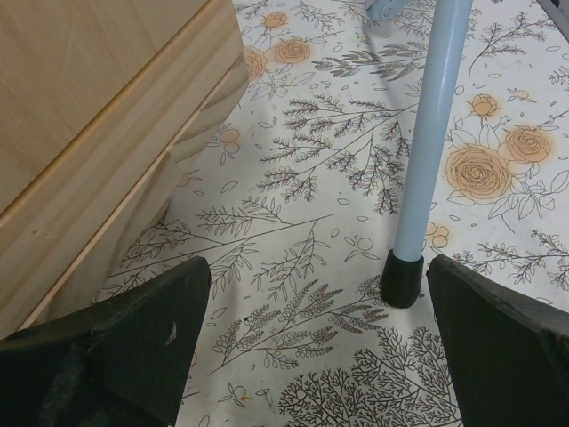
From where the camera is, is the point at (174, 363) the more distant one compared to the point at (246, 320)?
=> no
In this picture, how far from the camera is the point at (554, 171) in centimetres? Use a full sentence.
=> The point at (554, 171) appears at a camera distance of 21.7 cm.
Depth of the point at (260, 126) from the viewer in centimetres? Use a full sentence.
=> Along the camera's viewing axis, the point at (260, 126) is 25.5 cm out.
